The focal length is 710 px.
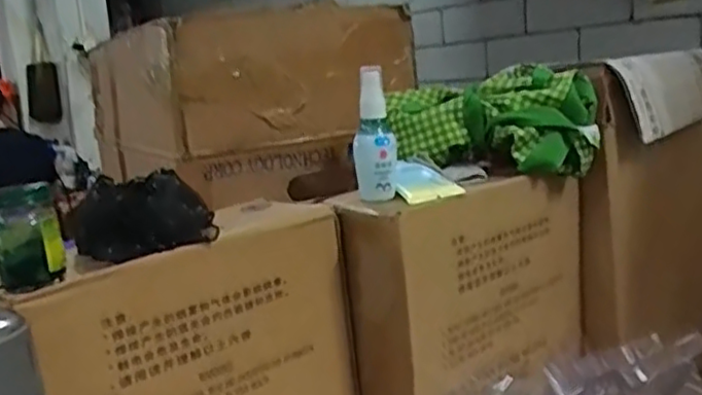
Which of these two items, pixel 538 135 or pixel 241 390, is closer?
pixel 241 390

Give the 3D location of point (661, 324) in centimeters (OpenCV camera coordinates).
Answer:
(35.9, 14.7, 82.6)

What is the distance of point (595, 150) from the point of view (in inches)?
28.93

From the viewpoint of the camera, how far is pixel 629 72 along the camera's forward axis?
0.753 m

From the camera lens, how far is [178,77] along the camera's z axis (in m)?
0.778

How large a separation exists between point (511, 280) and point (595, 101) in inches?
7.92

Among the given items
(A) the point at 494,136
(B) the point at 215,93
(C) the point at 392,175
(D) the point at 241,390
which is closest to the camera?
(D) the point at 241,390

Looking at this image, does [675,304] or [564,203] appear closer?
[564,203]

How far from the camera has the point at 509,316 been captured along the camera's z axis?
2.347ft

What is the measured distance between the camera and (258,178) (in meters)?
0.832

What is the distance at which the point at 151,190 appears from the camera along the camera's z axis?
1.748 ft

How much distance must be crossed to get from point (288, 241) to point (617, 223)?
15.13 inches

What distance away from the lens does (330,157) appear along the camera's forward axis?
86.2cm

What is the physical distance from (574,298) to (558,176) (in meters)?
0.142

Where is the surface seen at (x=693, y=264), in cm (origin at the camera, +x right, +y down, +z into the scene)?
(42.0, 8.3, 87.7)

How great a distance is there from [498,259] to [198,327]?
0.990 feet

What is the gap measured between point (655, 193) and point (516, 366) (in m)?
0.278

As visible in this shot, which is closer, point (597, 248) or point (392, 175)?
point (392, 175)

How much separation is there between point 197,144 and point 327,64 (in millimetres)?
192

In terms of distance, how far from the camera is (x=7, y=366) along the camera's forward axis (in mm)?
378

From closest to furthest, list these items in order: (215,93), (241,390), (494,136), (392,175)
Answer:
1. (241,390)
2. (392,175)
3. (494,136)
4. (215,93)

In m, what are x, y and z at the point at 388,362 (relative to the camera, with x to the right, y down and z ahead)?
(0.034, 0.150, 0.648)

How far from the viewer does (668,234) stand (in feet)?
2.779
